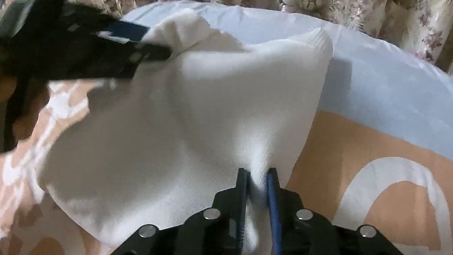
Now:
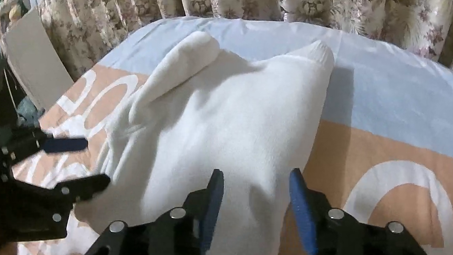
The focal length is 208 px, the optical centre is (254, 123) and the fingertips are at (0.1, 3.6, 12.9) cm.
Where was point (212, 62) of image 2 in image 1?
[202, 39]
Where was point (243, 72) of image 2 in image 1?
[236, 54]
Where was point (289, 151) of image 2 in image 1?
[282, 138]
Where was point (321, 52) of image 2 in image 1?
[321, 39]
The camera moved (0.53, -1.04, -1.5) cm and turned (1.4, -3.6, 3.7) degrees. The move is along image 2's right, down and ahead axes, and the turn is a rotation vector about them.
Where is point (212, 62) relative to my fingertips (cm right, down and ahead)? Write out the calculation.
Match in image 1: (202, 39)
Lens distortion: too large to triangulate
Estimated depth ≈ 23.5 cm
Right of the camera ≈ -4.9 cm
Down from the camera ≈ -7.3 cm
From the fingertips = (right, down, depth) − fingertips = (-4.9, -7.3, 23.5) − (0.1, 3.6, 12.9) = (-5.0, -10.9, 10.6) cm
Would the fingertips close on that exact spot? no
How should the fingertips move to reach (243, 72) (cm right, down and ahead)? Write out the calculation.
Match in image 1: (236, 54)
Lens distortion: too large to triangulate
Estimated depth ≈ 22.9 cm
Right of the camera = (x − centre x) × depth / focal length = (243 − 254) × 22.9 / 208 = -1.2 cm
Down from the camera = (y − centre y) × depth / focal length = (72 − 123) × 22.9 / 208 = -5.6 cm
From the fingertips = (right, down, depth) − fingertips = (-1.2, -5.6, 22.9) − (0.1, 3.6, 12.9) = (-1.3, -9.2, 10.0) cm
Would the fingertips close on that exact spot? no
